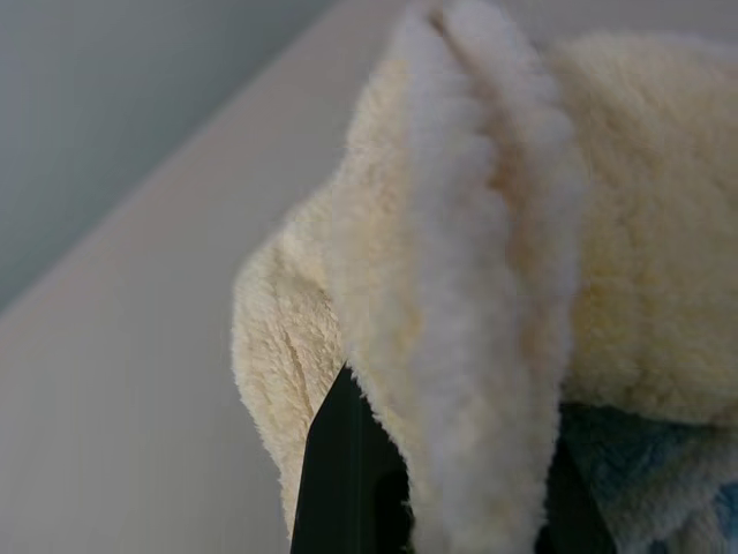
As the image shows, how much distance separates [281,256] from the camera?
4.82 inches

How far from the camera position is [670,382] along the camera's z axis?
2.58 inches

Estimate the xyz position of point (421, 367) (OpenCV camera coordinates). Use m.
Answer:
(0.008, 0.012, 0.061)

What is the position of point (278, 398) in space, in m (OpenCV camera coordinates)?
(-0.019, 0.027, 0.102)

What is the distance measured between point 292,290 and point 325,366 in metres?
0.023

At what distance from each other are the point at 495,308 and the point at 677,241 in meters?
0.032

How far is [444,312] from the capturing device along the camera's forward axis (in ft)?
0.202

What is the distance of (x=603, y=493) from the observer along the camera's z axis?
71 millimetres

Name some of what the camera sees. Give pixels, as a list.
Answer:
- towel [460, 231]

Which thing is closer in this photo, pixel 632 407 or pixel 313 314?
pixel 632 407

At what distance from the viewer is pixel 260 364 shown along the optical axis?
0.107 meters

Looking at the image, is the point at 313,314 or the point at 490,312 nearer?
the point at 490,312

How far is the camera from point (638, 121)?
8.0 cm

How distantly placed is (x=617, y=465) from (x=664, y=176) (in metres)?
0.047

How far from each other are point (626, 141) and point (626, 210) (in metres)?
0.016

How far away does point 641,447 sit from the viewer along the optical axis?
0.231 feet

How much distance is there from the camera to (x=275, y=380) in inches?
4.08
